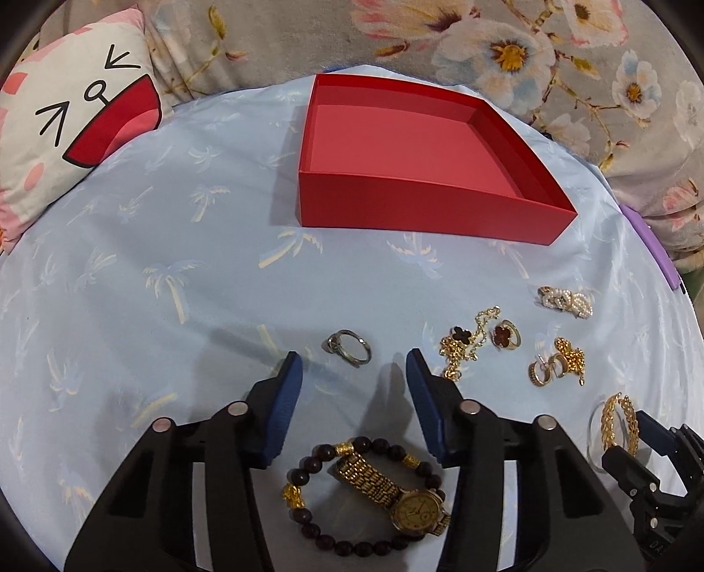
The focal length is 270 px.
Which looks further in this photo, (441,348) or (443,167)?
(443,167)

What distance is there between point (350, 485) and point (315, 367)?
60 mm

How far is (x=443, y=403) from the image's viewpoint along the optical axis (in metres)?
0.08

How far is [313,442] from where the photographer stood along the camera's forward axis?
10.4 centimetres

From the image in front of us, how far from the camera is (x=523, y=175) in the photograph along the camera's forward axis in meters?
0.25

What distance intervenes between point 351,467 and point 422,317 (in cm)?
9.2

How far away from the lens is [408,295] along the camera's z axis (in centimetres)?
16.2

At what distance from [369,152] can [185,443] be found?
274mm

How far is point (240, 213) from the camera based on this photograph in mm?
192

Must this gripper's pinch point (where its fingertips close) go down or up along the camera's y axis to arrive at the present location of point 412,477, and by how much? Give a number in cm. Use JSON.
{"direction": "down", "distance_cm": 5.1}

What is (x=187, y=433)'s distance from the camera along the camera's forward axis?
66 mm

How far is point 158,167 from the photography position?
227mm

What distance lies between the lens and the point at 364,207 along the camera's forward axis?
0.575ft

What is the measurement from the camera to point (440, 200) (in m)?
0.17

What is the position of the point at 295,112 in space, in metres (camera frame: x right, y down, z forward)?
(-0.076, -0.234, 0.306)

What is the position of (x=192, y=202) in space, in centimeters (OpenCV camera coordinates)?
(-13.7, -7.2, 19.7)

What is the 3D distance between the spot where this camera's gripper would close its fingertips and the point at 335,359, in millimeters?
8

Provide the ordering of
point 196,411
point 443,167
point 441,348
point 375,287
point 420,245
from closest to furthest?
point 196,411, point 441,348, point 375,287, point 420,245, point 443,167

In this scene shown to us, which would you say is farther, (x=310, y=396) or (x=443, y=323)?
(x=443, y=323)

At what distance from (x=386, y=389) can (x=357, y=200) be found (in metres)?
0.12

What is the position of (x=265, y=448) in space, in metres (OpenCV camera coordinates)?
(-0.024, 0.046, 0.064)

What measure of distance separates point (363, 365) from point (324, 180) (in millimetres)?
109

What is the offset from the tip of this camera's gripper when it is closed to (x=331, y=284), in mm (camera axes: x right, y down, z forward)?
(-12, -36, 30)

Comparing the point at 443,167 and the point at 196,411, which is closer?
the point at 196,411

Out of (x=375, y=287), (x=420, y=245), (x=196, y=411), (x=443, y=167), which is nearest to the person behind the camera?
(x=196, y=411)

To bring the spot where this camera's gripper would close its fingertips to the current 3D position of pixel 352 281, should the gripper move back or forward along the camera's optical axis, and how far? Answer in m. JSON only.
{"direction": "forward", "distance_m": 0.033}

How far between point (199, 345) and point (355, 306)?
8.9 centimetres
